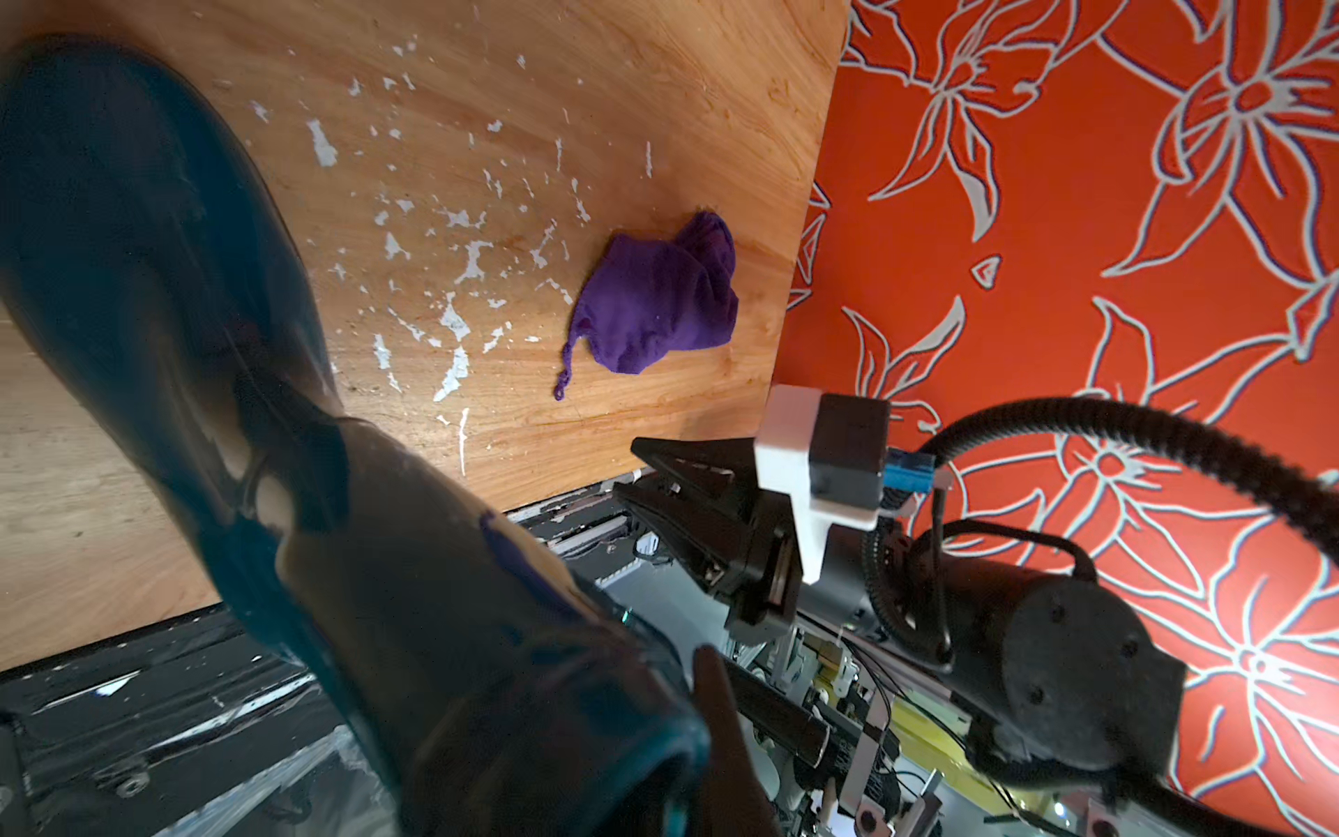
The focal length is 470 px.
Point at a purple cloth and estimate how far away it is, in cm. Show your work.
Position in the image: (657, 300)
Endpoints: (615, 236), (658, 360)
Apparent size = √((658 - 615)² + (360 - 236)²) = 131 px
Physical size ≈ 12.1 cm
Distance from the camera = focal length × physical size / apparent size = 470 × 12.1 / 131 = 43.4 cm
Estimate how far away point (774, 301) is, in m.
0.71
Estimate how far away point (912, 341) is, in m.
0.73
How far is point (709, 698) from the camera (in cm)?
8.0
